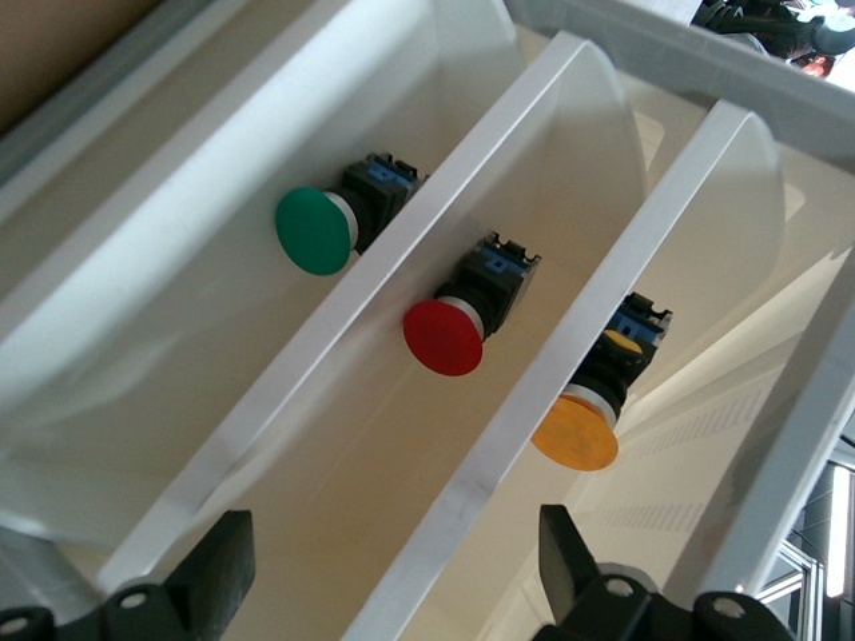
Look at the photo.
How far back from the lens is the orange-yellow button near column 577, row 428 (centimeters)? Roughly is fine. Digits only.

20

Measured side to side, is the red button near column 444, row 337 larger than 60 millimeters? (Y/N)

N

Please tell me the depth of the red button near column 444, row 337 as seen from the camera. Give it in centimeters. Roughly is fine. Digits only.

22

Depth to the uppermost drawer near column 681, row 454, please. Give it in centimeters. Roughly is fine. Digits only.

21

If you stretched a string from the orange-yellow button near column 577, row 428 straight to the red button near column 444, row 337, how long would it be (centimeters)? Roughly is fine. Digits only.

7

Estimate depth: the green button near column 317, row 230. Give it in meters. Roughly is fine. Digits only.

0.21

